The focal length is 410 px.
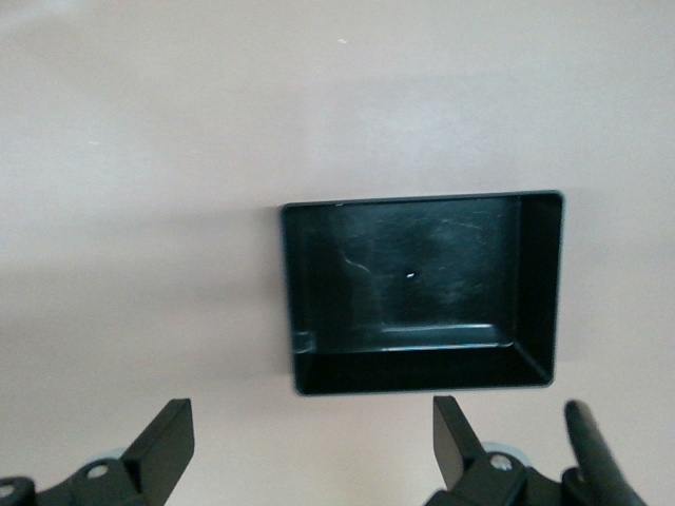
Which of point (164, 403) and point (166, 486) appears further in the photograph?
point (164, 403)

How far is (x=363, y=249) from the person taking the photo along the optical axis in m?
0.581

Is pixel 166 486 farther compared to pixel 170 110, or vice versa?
pixel 170 110

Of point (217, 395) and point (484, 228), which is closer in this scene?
point (484, 228)

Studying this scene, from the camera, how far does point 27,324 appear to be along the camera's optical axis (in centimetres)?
61.8

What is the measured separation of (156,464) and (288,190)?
0.475m

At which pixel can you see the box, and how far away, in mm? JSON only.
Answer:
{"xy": [422, 372], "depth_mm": 563}

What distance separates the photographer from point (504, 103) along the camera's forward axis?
21.08 inches

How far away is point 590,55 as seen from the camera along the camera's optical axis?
520mm

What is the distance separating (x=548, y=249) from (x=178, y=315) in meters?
0.527

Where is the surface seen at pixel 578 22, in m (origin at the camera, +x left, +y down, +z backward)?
(-0.301, -0.293, -0.511)

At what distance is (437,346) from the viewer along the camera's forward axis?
605 millimetres

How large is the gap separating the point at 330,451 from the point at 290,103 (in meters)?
0.532

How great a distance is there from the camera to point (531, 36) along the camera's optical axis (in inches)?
20.31

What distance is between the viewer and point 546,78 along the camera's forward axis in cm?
52.7

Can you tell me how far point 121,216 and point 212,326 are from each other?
20.5 cm

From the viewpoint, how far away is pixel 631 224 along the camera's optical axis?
1.848 ft

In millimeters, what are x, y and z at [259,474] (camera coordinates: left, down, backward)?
(132, 362, -666)
